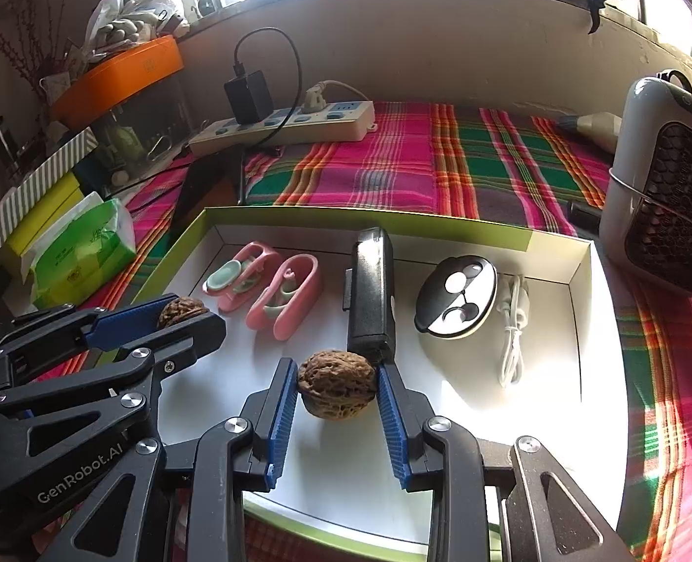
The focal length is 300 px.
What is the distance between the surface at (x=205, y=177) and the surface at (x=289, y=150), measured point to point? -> 0.098 m
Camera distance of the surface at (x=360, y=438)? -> 0.116 m
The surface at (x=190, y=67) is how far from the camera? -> 0.398 m
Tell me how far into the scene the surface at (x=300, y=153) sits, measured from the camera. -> 0.301 m
